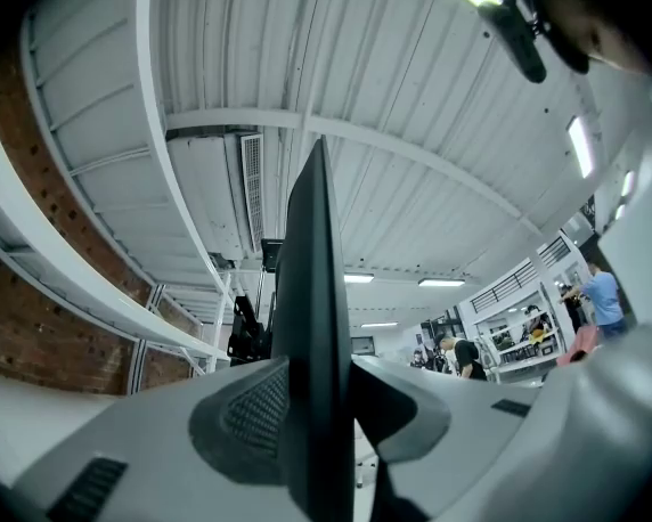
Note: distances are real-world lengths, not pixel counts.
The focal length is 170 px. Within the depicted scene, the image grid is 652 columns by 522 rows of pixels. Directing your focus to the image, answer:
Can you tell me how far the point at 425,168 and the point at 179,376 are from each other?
3.292 meters

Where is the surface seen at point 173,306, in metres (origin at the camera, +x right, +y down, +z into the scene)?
(-1.430, 0.408, 1.240)

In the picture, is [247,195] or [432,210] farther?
[432,210]

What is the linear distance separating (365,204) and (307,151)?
84.1 cm

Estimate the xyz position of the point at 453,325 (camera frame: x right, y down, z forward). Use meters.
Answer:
(5.354, 2.602, 6.041)

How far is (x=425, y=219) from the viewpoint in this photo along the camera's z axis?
2.051m

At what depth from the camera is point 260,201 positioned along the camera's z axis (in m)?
1.474

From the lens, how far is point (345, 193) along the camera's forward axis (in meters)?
1.734

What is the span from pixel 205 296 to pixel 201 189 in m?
0.902

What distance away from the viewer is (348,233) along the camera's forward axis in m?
2.195

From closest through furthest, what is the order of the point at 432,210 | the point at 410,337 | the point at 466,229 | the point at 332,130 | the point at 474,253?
1. the point at 332,130
2. the point at 432,210
3. the point at 466,229
4. the point at 474,253
5. the point at 410,337

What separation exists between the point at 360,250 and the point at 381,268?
67.3 cm

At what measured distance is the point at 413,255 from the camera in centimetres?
266.3

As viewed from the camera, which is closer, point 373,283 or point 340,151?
point 340,151

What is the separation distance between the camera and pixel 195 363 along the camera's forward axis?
79.7 centimetres

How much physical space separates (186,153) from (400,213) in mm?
2186

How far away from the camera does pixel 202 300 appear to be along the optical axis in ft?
4.066

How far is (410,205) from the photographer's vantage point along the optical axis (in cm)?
188.2

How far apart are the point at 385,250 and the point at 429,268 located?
1.186 m

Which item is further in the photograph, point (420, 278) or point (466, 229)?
point (420, 278)

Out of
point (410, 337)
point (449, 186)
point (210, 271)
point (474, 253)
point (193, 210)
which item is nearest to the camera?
point (210, 271)

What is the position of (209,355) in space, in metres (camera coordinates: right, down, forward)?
(-0.688, 0.552, 0.799)

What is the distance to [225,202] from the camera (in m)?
1.326
